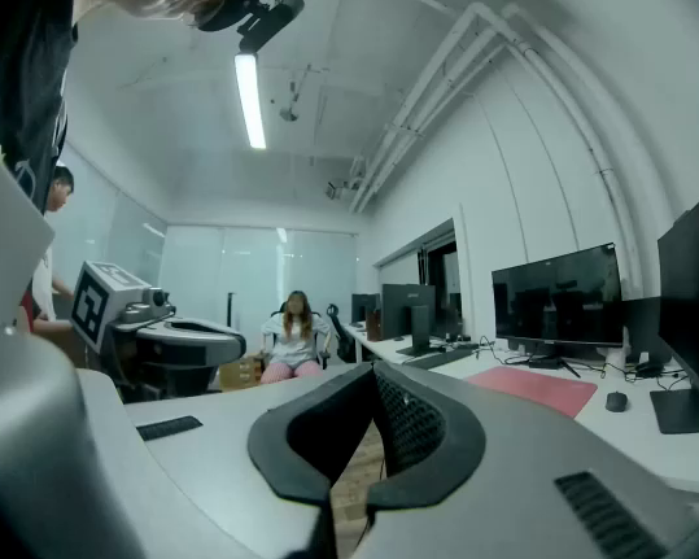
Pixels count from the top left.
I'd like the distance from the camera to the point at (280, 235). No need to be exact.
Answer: About 330 cm from the camera.
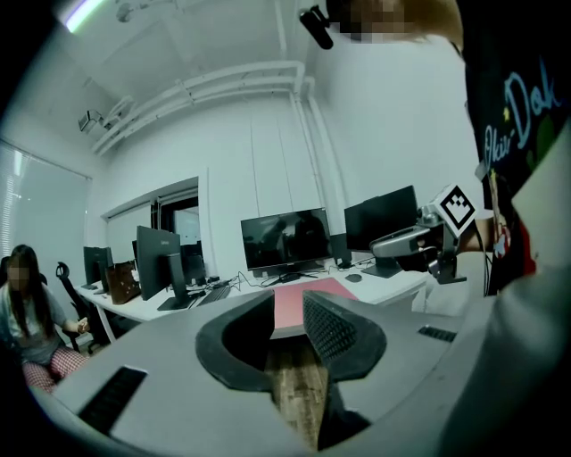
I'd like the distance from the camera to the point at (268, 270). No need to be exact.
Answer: About 100 cm from the camera.
